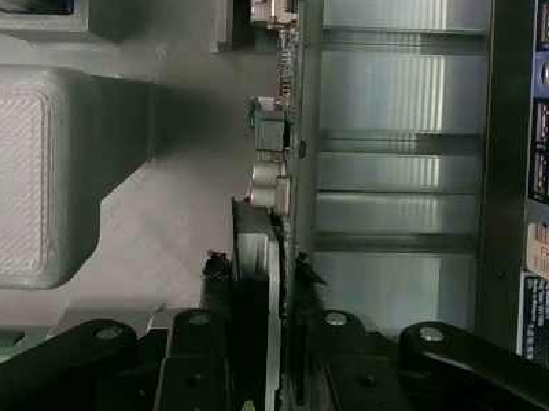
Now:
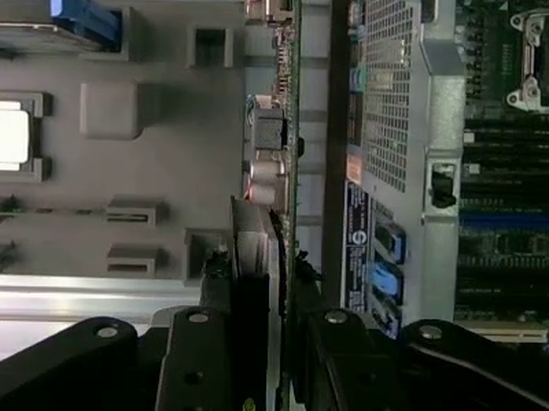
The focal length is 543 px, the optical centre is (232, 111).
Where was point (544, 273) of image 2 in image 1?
out of view
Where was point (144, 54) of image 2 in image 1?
[127, 25]
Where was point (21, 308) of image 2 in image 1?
out of view
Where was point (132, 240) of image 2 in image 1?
hidden
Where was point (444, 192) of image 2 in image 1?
out of view
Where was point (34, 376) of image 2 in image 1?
on the gripper
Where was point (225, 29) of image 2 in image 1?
out of view
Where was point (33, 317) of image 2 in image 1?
out of view
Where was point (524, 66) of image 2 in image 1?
out of view
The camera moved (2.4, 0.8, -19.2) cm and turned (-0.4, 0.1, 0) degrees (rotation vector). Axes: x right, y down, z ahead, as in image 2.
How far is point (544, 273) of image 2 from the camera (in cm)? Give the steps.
In image 1: out of view, so can't triangulate
Estimated depth: about 39.1 cm
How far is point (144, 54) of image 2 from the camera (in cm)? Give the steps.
In image 1: (127, 25)
Lens distortion: small
With the camera's turn undone = (127, 25) rotated by (0.4, -0.1, 0) degrees = (126, 21)
Shift in y = 21 - 54 = -33 px
Pixels from centre = 21 - 111 = -90 px
Depth = (focal length * move down - pixels from centre * move ahead) / shift = (543 * 0.8 - (-90) * (-19.2)) / (-33) = (434.4 - 1728) / (-33) = -1293.6 / (-33) = 39.2 cm
